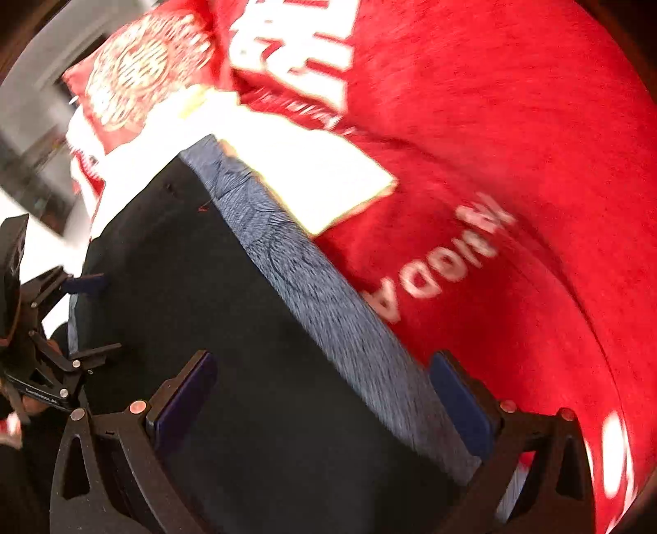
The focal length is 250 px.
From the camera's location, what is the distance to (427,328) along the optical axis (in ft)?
0.54

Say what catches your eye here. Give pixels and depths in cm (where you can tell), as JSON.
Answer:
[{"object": "pants", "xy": [197, 296], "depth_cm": 19.0}, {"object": "patterned band", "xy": [320, 296]}]

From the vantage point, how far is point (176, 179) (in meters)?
0.26

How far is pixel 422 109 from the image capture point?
17.3 cm

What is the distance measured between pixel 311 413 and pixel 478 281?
0.15 m

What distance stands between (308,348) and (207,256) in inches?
4.66

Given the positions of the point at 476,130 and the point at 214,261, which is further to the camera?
the point at 214,261

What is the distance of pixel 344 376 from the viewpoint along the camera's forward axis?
15.0 centimetres

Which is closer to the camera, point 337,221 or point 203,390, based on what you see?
point 203,390

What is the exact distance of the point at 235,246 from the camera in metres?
0.20

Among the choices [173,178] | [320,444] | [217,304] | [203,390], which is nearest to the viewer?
[203,390]

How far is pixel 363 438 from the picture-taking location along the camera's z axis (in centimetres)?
13.1

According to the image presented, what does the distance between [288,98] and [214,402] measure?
405mm

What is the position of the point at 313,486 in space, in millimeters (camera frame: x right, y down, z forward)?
(-6, 130, 119)

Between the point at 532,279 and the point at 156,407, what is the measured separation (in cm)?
24.1

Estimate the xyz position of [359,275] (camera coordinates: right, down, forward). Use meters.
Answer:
(0.027, -0.002, 0.192)

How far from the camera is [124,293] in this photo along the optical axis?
20.5 cm

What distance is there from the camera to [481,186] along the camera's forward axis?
176 millimetres
